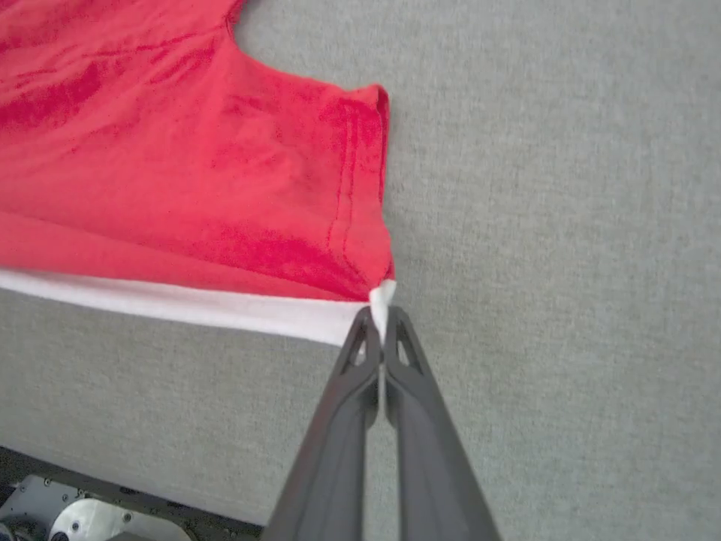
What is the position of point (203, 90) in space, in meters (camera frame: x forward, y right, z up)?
(0.227, -0.090, 0.104)

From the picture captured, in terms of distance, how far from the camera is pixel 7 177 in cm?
22.4

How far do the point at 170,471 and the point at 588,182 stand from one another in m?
0.263

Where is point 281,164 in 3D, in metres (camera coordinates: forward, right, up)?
(0.207, -0.042, 0.056)

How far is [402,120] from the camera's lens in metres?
0.231

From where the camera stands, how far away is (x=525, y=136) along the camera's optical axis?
0.723 feet

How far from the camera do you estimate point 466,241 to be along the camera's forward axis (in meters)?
0.202

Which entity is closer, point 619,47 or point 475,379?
point 475,379

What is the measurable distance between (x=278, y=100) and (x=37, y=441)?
0.737 feet

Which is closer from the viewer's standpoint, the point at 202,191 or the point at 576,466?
the point at 576,466

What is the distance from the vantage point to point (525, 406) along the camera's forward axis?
16.7cm

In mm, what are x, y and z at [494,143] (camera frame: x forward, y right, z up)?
(220, 79, 75)

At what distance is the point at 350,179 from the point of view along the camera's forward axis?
21.2 centimetres

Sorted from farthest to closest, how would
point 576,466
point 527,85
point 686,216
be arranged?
1. point 527,85
2. point 686,216
3. point 576,466

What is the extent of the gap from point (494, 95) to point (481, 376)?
6.72 inches

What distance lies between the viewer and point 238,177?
206 millimetres

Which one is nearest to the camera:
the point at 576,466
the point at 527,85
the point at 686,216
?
the point at 576,466

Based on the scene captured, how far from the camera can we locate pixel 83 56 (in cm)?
24.2

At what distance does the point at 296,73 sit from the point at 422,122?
0.291 ft

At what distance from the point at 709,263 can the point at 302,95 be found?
0.779ft

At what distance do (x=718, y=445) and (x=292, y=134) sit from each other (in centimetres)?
26.7

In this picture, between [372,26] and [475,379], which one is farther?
[372,26]

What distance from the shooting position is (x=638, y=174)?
0.657 ft
